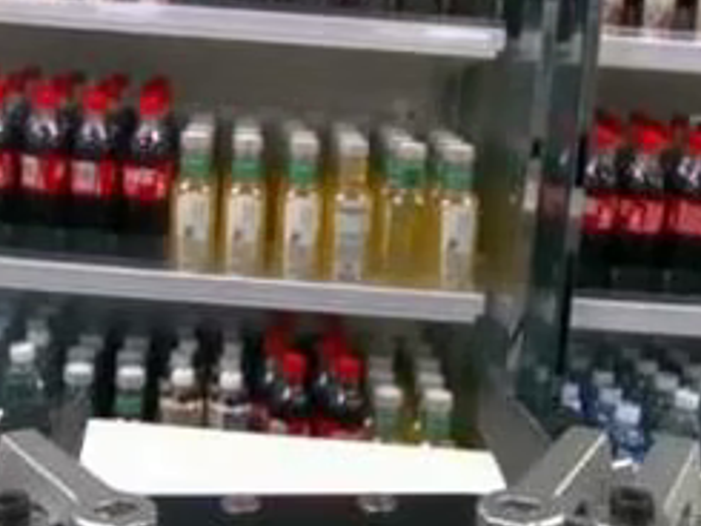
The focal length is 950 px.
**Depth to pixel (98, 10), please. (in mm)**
About 1201 mm.

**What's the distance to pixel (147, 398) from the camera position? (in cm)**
Approximately 135.3 cm.

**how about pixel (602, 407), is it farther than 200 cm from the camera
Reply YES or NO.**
NO

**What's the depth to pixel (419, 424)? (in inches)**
Approximately 54.2 in.

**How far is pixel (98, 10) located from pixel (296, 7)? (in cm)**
Approximately 27.1 cm.

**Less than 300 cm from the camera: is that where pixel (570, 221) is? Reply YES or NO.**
YES

